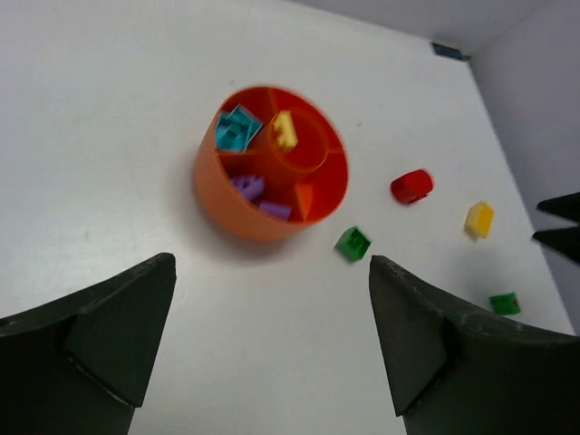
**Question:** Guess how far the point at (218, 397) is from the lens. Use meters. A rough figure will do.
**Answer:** 0.34m.

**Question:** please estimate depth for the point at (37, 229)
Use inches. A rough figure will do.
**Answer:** 12in.

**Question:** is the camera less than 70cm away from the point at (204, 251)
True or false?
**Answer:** True.

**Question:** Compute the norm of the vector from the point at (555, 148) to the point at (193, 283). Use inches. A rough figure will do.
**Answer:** 30in.

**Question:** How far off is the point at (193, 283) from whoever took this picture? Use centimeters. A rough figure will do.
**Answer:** 36cm.

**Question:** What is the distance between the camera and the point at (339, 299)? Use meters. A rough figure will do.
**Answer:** 0.44m.

